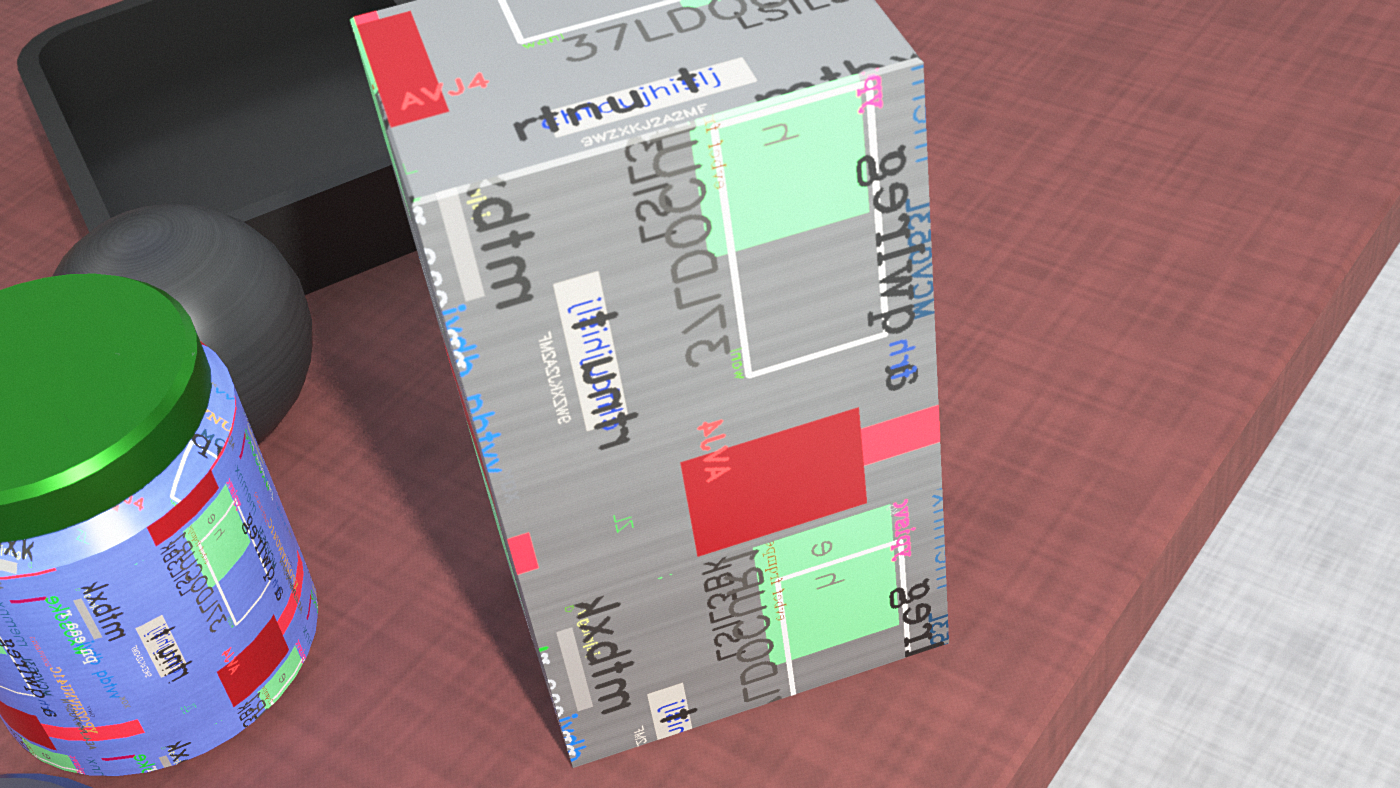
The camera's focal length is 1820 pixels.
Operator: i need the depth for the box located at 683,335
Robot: 36 cm.
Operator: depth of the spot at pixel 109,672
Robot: 41 cm.
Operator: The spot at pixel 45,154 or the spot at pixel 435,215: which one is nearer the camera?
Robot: The spot at pixel 435,215.
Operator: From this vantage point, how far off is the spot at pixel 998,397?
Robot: 51 cm.
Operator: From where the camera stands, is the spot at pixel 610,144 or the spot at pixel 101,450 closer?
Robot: The spot at pixel 610,144.
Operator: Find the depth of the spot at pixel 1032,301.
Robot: 53 cm.
